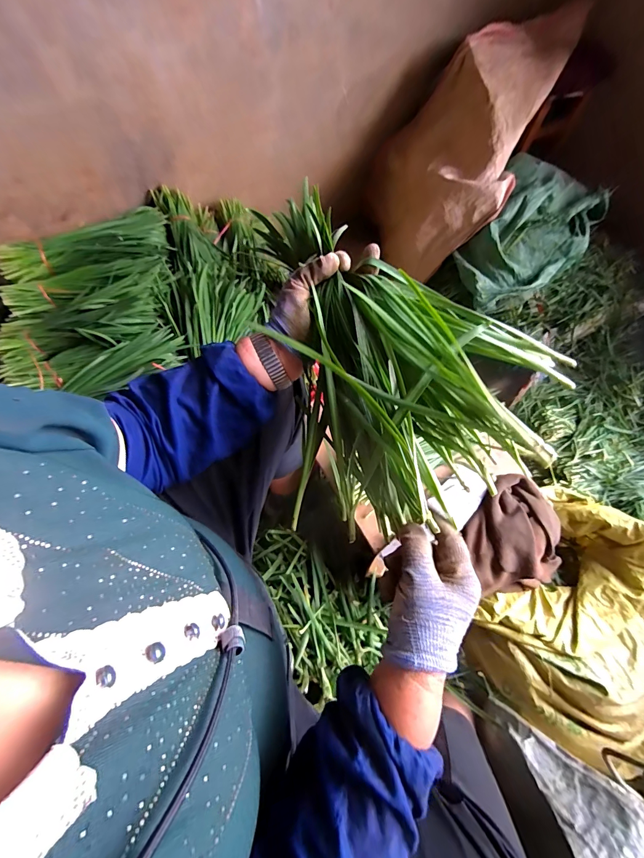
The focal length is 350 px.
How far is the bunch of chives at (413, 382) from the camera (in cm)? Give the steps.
Edges: (256, 214), (554, 458)
True size ≈ 44.2 cm
Size in pixels = √((554 − 256)² + (458 − 214)²) = 385 px
Distance = focal length × true size / size in pixels = 350 × 44.2 / 385 = 40.2 cm
